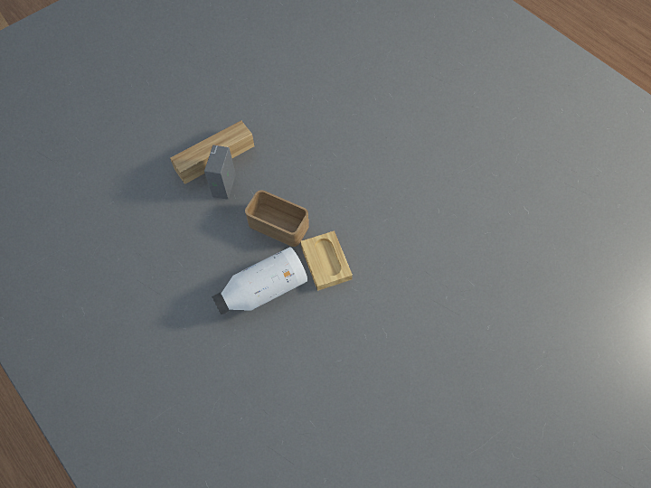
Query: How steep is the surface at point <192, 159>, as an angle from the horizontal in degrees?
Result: 1°
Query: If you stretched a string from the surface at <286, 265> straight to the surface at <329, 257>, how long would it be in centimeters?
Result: 8 centimeters
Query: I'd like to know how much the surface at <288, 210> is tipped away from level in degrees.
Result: 89°
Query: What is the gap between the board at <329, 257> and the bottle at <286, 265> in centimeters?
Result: 1 centimeter
